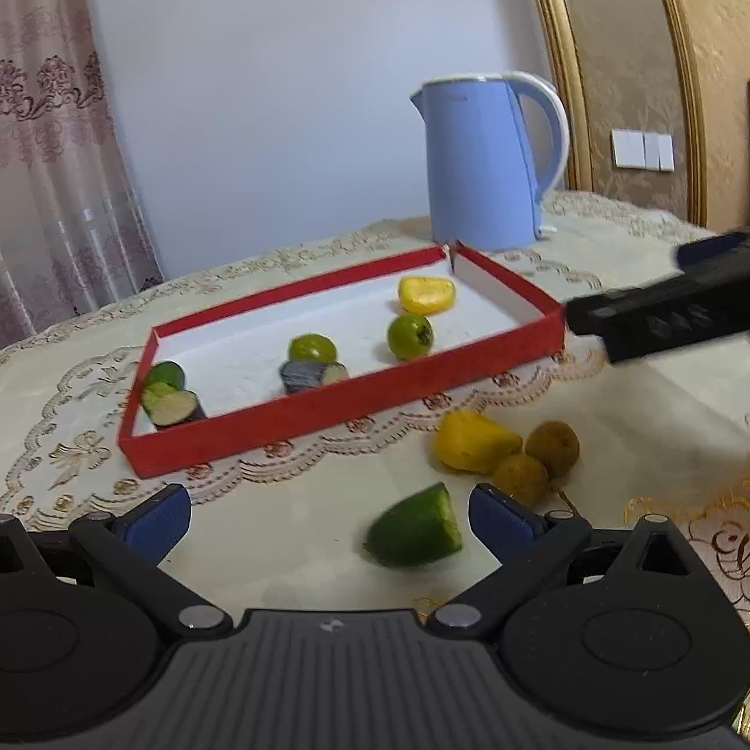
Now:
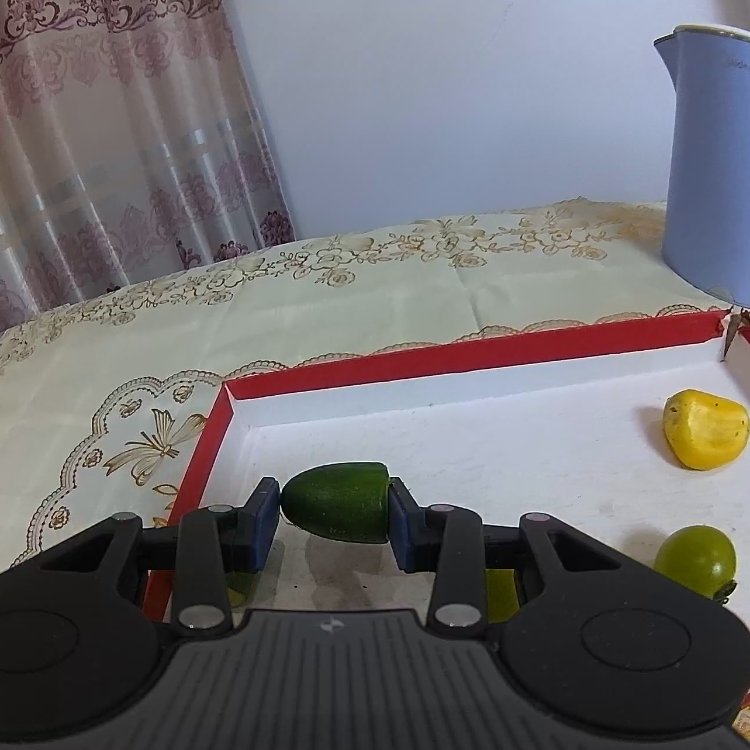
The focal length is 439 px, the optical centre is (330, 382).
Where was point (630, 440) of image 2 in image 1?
[382, 313]
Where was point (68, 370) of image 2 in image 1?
[25, 373]
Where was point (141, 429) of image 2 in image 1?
[97, 378]
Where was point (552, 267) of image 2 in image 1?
[349, 259]
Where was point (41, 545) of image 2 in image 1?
[38, 444]
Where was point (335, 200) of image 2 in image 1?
[202, 262]
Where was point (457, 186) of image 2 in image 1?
[301, 236]
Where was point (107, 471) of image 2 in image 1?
[78, 400]
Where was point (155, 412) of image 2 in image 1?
[104, 369]
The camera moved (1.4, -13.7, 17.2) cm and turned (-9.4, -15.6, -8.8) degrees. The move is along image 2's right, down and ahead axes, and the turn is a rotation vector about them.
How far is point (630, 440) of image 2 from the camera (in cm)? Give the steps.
Same point in image 1: (382, 313)
Lens distortion: too large to triangulate
Depth ≈ 17.8 cm
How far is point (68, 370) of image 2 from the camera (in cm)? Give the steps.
Same point in image 1: (25, 373)
Lens distortion: too large to triangulate
Depth ≈ 38.4 cm
